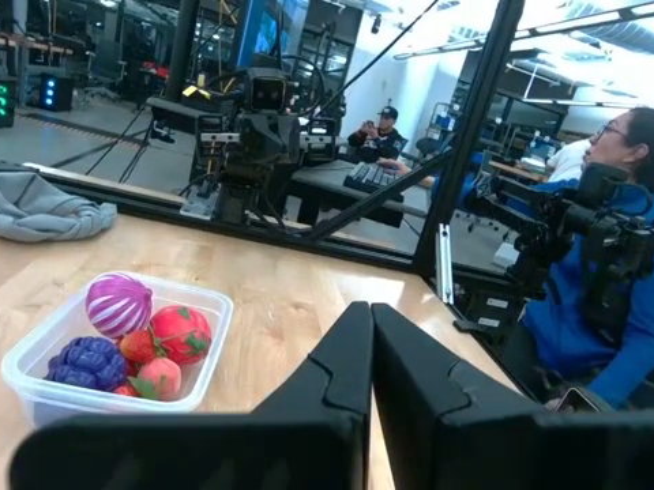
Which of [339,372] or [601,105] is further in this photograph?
[601,105]

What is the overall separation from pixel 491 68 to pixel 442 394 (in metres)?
0.779

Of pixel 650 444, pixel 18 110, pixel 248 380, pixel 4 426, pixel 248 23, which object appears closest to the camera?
pixel 650 444

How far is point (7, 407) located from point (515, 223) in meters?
0.940

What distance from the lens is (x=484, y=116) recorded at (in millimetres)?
755

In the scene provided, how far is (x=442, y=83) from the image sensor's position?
397.9 centimetres

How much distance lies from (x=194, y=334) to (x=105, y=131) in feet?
17.262

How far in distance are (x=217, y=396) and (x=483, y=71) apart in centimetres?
65.9

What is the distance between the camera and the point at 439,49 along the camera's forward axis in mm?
3892

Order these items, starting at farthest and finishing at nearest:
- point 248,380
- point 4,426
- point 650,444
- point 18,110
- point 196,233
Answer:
point 18,110, point 196,233, point 248,380, point 4,426, point 650,444

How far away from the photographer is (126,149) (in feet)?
14.771

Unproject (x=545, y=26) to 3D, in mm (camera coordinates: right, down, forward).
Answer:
(1838, -1839, 3663)

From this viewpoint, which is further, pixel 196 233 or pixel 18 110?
pixel 18 110

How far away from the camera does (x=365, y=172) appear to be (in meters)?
1.263

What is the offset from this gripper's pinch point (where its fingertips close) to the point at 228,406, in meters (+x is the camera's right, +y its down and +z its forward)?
(-0.092, 0.111, 0.247)

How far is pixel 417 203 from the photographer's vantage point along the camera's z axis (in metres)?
1.103

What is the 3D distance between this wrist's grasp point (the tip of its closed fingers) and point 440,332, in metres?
0.526

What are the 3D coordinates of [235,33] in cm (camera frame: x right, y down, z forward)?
(-23.2, -53.4, 111.3)

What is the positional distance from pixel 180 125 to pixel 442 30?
344.7cm

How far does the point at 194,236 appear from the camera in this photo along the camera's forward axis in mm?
705

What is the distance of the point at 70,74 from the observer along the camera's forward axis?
4.738 m

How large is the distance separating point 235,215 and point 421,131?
3642 millimetres

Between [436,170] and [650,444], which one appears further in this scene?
[436,170]

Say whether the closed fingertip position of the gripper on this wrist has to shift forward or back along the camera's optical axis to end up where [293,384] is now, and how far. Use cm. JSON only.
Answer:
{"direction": "back", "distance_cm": 4.3}

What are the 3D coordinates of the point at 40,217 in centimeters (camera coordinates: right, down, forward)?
(-34.9, -3.4, 53.8)

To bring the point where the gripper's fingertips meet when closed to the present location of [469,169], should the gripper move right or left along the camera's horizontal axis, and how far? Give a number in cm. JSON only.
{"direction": "right", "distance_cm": 24.5}

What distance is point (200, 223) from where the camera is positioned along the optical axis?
0.739m
